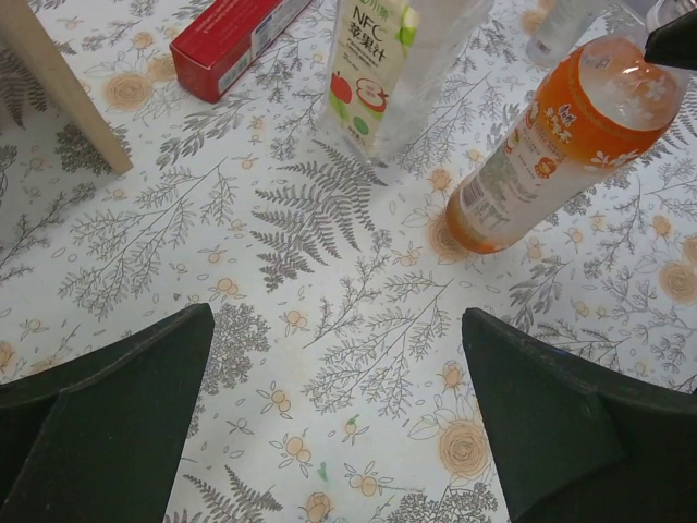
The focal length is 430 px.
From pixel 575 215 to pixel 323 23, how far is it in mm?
309

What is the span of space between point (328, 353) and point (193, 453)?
119 millimetres

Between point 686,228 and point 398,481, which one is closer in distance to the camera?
point 398,481

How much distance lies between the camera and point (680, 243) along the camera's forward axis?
15.85 inches

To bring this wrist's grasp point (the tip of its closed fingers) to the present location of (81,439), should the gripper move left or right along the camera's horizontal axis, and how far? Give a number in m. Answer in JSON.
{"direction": "left", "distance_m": 0.046}

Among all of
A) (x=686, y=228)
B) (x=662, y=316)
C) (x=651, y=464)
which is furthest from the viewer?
(x=686, y=228)

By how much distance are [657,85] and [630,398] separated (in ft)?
0.591

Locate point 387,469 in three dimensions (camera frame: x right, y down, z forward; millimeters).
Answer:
(35, 149, 312)

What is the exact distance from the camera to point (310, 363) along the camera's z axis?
0.328 metres

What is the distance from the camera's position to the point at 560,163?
22.6cm

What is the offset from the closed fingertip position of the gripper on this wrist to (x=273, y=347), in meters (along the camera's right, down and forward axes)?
(-0.049, 0.044, 0.178)

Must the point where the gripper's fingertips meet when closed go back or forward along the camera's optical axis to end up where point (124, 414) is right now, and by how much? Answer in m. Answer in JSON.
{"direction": "back", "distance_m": 0.057}

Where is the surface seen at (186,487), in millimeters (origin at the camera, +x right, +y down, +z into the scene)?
(-106, 153, 292)

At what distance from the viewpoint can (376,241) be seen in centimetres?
36.4

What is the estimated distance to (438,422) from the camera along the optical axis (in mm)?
326

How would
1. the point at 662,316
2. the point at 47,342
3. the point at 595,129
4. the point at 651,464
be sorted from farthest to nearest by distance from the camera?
the point at 662,316 > the point at 47,342 > the point at 595,129 > the point at 651,464

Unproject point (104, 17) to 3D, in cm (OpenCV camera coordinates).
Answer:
(-22.2, -23.3, 39.7)

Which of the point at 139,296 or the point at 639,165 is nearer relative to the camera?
the point at 139,296

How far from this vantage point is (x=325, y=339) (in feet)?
1.096

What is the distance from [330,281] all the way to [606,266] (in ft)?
0.829

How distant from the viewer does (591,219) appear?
0.398 m

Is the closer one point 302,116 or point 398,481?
point 398,481

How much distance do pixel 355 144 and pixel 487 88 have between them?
16.8cm

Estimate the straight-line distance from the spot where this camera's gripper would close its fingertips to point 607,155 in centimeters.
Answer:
16.0

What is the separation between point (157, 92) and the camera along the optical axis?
0.380 metres

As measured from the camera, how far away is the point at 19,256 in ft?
1.061
